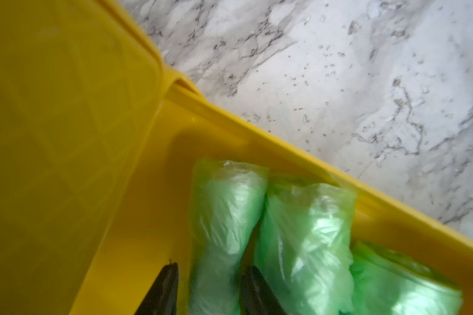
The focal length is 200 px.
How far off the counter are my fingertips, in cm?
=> 4.1 cm
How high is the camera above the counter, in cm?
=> 13.2 cm
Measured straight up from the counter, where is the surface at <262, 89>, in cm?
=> 0.0 cm
